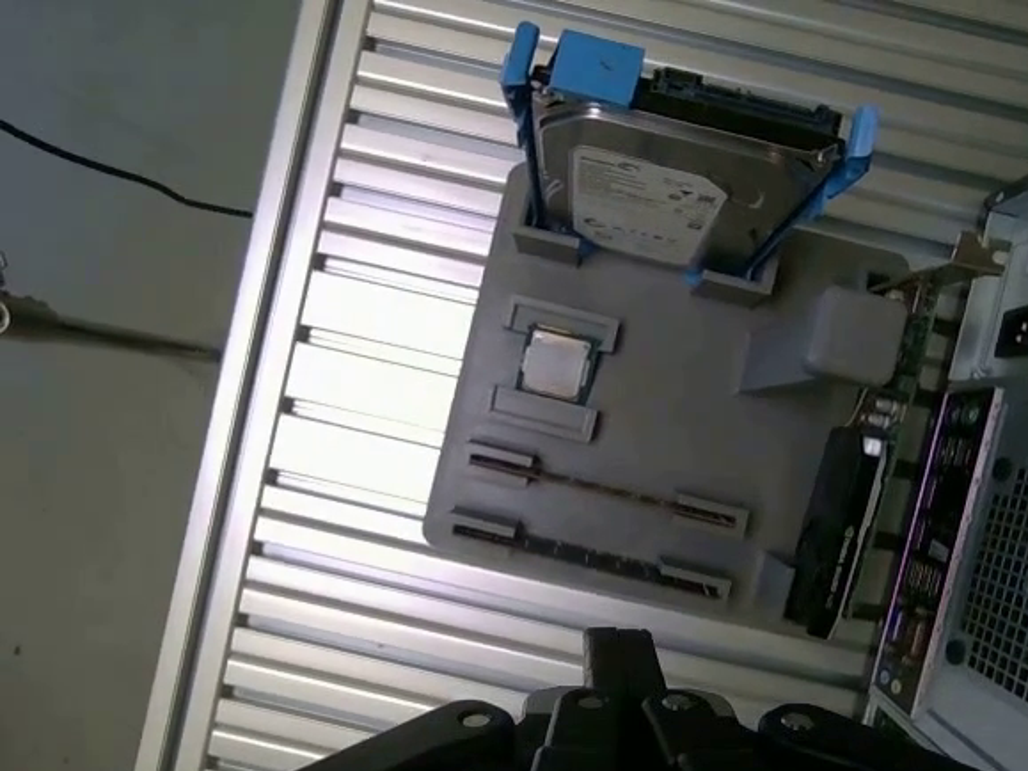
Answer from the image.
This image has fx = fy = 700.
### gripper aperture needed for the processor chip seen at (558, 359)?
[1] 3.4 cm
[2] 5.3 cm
1

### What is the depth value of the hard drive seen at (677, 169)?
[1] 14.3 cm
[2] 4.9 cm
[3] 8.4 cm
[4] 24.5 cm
4

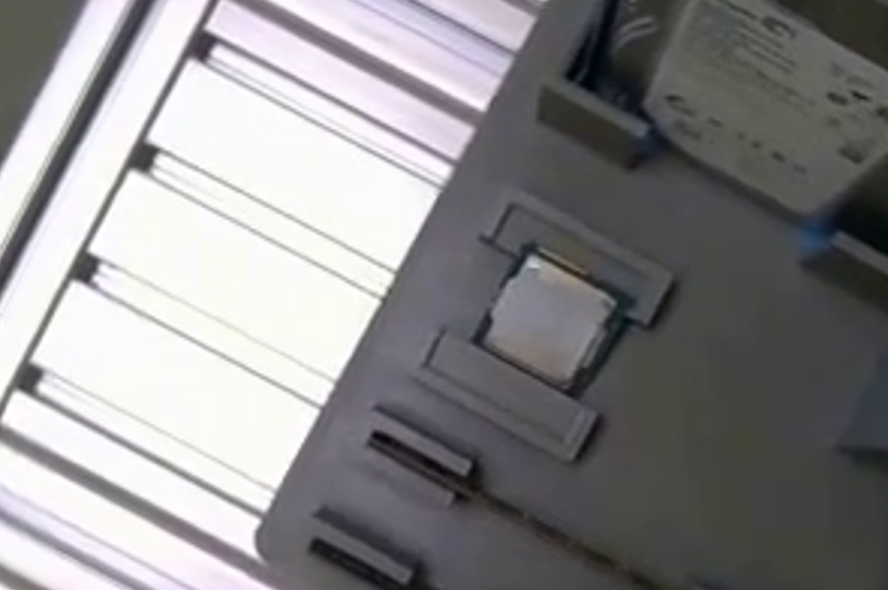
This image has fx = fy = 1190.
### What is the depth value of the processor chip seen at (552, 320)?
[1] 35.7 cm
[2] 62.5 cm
1

